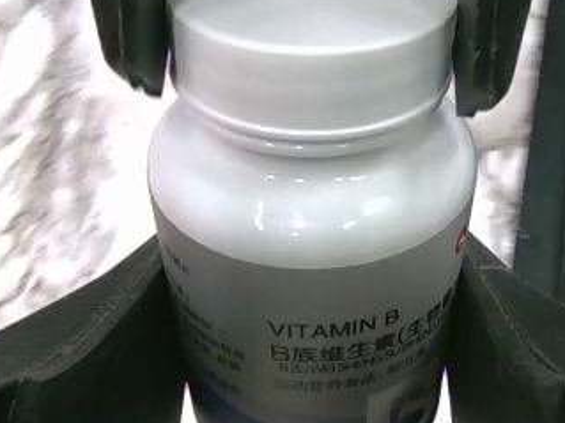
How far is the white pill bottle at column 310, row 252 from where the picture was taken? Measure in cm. ~8.6 cm
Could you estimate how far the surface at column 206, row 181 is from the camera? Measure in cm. ~8.9 cm
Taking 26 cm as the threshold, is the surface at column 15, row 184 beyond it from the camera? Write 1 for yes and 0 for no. 1
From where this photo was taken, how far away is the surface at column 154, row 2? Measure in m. ~0.085 m
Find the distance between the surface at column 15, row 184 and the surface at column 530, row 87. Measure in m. ~0.296 m
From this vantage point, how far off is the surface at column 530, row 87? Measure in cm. ~40.5 cm
